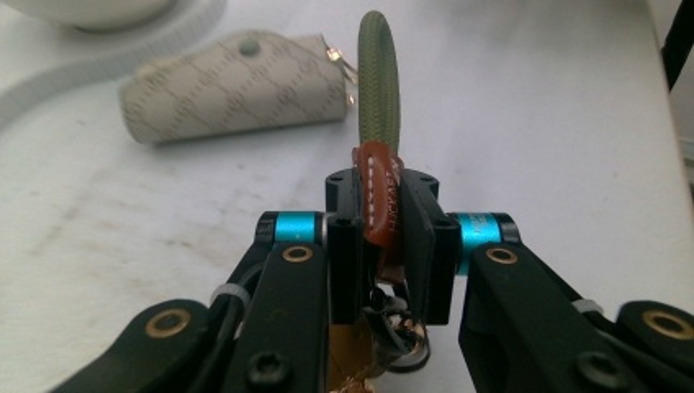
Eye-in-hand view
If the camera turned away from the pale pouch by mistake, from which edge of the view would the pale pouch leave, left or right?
left
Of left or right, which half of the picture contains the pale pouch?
left
